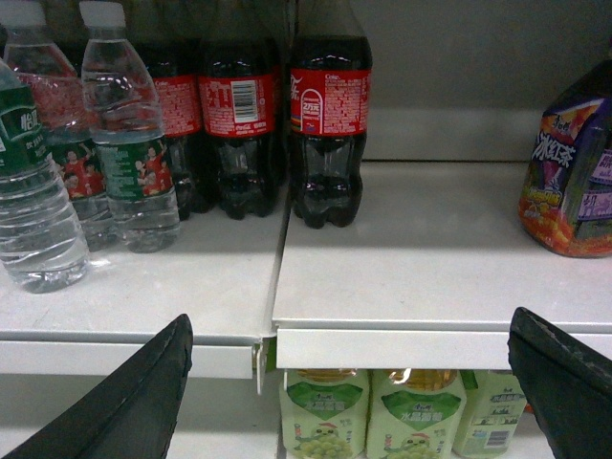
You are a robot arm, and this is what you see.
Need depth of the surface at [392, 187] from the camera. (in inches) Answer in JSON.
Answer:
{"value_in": 20}
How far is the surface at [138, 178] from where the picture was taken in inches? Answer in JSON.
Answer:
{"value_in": 14}
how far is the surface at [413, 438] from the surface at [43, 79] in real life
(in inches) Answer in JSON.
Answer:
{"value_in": 19}
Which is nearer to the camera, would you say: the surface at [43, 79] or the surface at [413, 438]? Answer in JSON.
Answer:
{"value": "surface at [43, 79]"}
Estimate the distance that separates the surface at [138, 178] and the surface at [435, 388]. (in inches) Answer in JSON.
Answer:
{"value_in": 14}
